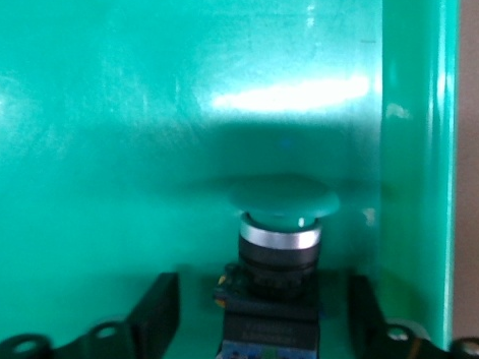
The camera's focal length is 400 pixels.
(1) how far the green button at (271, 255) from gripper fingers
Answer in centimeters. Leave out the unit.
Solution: 4
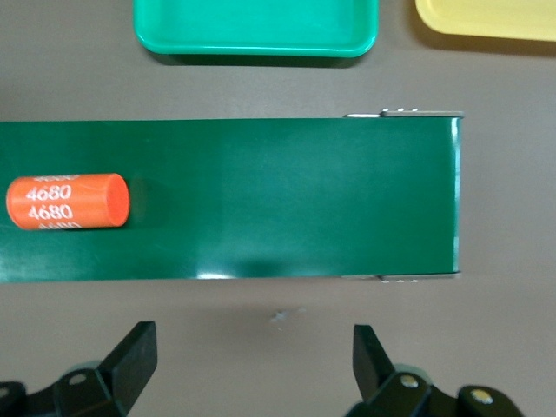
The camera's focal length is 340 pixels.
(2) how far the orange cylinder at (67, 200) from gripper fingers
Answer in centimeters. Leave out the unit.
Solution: 20
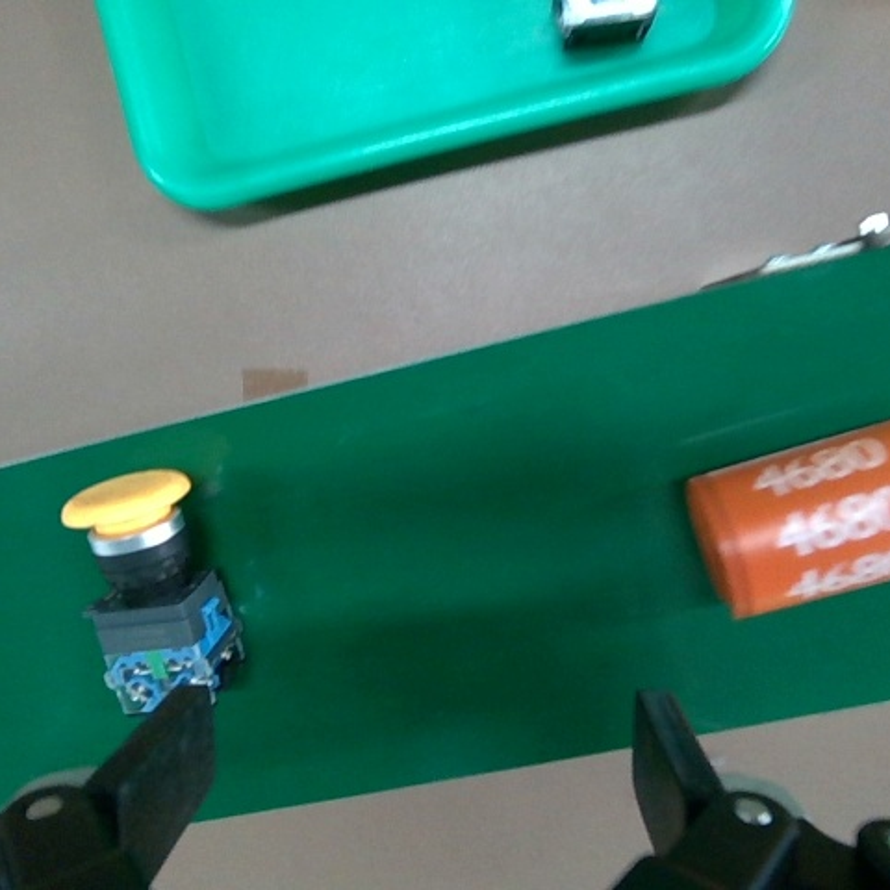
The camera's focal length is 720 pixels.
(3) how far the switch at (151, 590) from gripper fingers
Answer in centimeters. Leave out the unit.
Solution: 12
